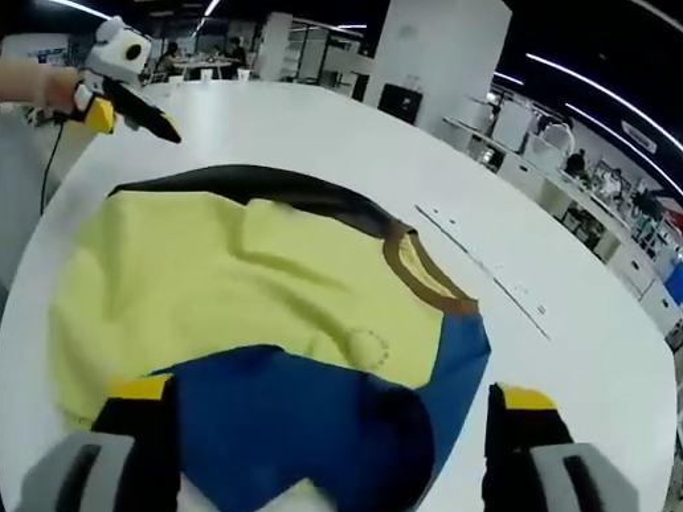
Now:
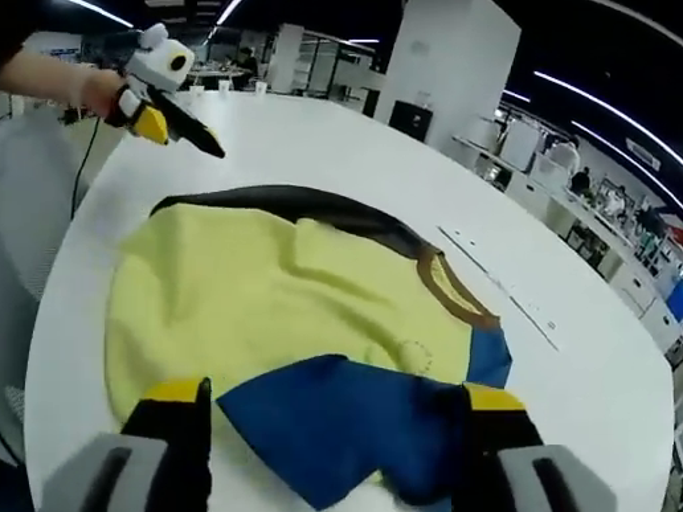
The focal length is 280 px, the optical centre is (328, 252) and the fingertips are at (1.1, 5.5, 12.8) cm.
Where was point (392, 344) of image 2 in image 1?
[340, 334]
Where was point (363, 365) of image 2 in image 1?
[301, 358]
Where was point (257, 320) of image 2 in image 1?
[195, 310]
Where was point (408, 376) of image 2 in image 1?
[353, 372]
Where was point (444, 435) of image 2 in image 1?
[391, 443]
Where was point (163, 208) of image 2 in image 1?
[109, 197]
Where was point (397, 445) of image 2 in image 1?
[333, 452]
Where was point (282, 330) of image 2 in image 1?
[222, 320]
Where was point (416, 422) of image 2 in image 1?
[358, 426]
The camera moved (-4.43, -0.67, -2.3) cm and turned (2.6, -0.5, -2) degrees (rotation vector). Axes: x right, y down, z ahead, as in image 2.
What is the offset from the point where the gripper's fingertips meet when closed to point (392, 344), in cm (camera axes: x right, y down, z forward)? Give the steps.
Same point in image 1: (340, 334)
Lens distortion: small
Corrected for the turn = (340, 334) rotated by (-2.6, 0.5, 2) degrees = (340, 348)
Parallax in x = 340 - 392 = -52 px
Pixels from centre = 340 - 328 = 12 px
Depth = (focal length * move right - pixels from centre * move ahead) / parallax = (280 * (-4.43) - 12 * (-2.3)) / (-52) = (-1240.4 - (-27.6)) / (-52) = -1212.8 / (-52) = 23.3 cm
Right of the camera ≈ 5.6 cm
Down from the camera ≈ 8.1 cm
From the fingertips = (right, down, depth) - fingertips = (5.6, 8.1, 23.3) - (1.1, 5.5, 12.8) = (4.5, 2.6, 10.5) cm
Between the fingers? no
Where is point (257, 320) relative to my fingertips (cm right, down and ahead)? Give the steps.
Same point in image 1: (195, 310)
Lens distortion: too large to triangulate
Depth by eye ≈ 21.6 cm
Right of the camera ≈ -5.8 cm
Down from the camera ≈ 5.5 cm
From the fingertips = (right, down, depth) - fingertips = (-5.8, 5.5, 21.6) - (1.1, 5.5, 12.8) = (-6.9, 0.0, 8.8) cm
Between the fingers? no
